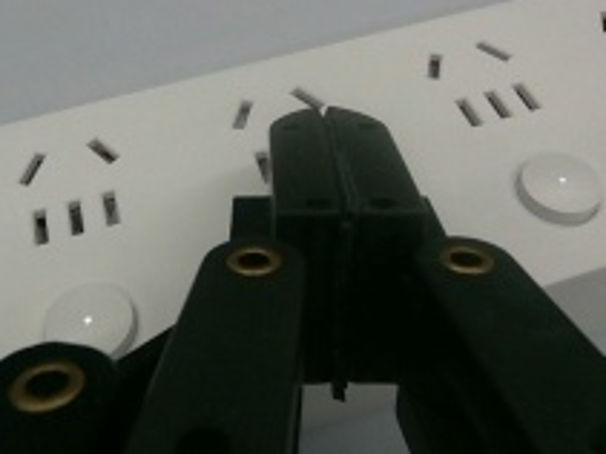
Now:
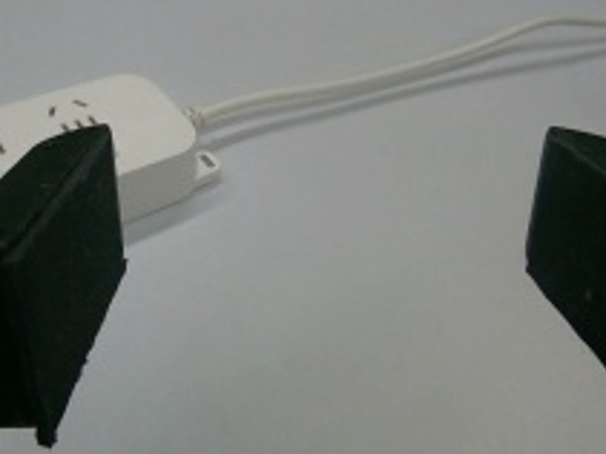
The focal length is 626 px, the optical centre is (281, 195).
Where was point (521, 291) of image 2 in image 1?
out of view
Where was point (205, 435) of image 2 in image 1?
out of view
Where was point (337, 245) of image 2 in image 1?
out of view
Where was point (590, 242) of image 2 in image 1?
on the gripper
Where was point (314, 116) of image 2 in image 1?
out of view
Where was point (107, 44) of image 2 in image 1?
out of view
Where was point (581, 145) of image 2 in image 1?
on the gripper
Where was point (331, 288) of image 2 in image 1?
out of view
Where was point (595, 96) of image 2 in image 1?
out of view
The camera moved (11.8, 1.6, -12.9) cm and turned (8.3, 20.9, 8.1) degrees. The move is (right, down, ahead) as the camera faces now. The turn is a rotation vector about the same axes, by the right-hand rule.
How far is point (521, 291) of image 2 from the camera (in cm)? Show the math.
Same point in image 1: out of view, so can't triangulate
Depth ≈ 29.0 cm
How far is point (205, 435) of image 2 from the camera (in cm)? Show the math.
Same point in image 1: out of view, so can't triangulate
Depth ≈ 22.2 cm
